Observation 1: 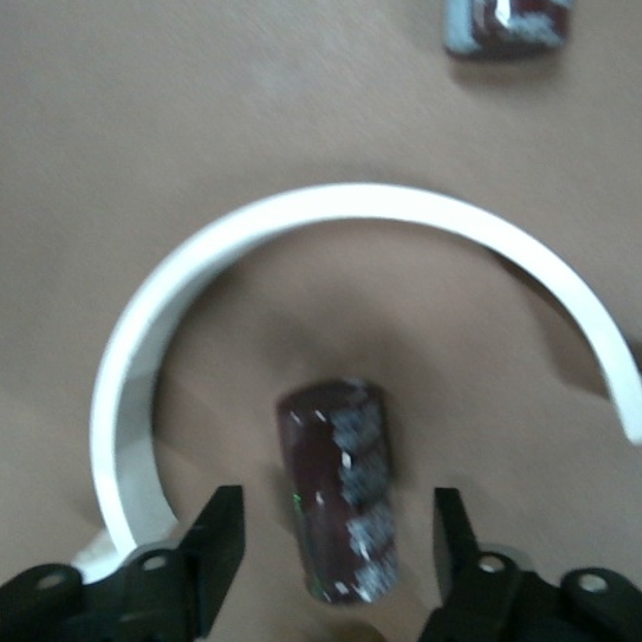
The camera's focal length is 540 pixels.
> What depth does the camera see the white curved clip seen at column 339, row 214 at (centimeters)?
about 14.1 centimetres
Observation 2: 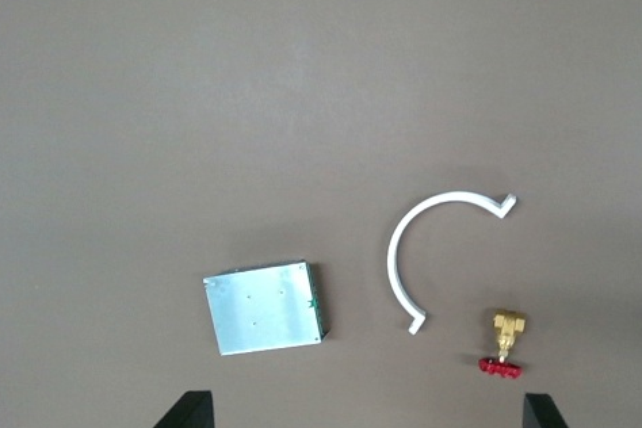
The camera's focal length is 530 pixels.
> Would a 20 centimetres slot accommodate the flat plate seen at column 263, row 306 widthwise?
yes
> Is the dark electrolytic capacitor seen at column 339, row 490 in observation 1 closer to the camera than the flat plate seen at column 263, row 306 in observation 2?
yes
